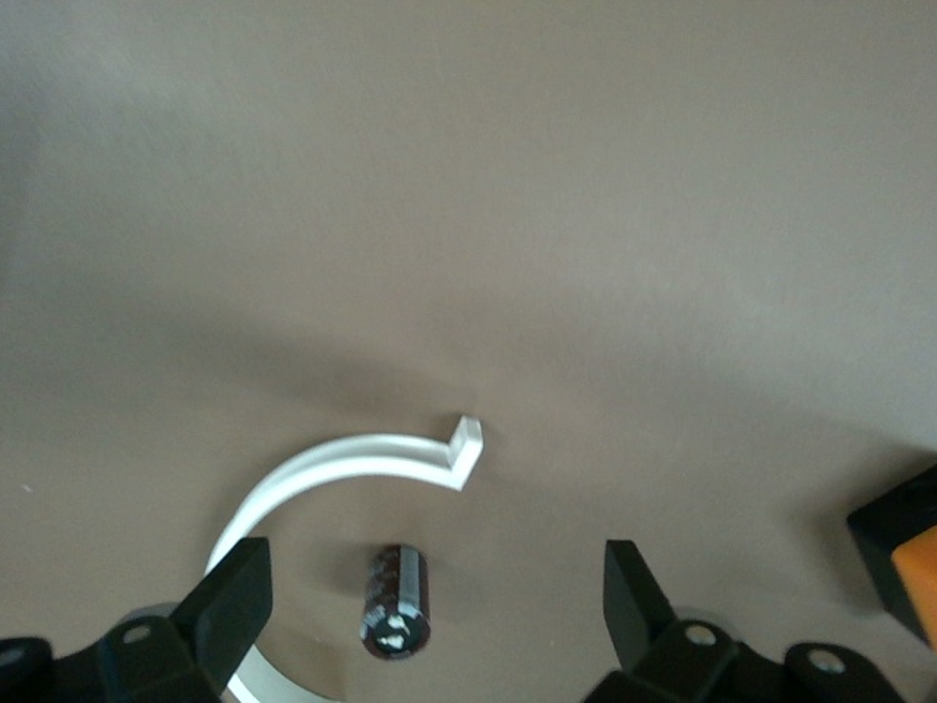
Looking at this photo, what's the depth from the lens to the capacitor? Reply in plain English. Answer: Somewhere near 237 millimetres.
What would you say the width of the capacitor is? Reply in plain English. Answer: About 27 millimetres across.
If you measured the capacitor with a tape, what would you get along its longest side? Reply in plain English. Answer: It measures roughly 50 millimetres.
